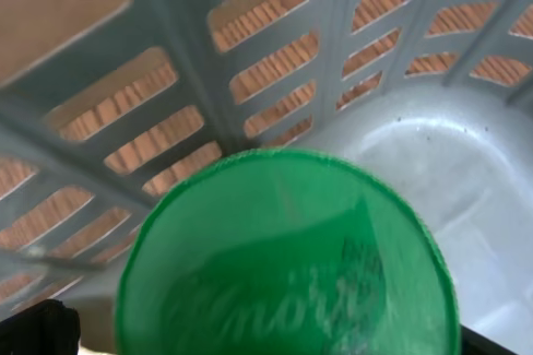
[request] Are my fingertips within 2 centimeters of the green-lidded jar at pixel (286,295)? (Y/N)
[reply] N
